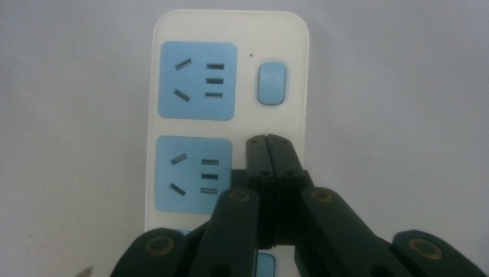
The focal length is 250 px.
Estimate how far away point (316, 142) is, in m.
0.135
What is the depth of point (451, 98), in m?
0.130
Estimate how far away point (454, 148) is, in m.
0.130
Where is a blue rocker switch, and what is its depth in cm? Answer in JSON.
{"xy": [272, 83], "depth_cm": 10.7}
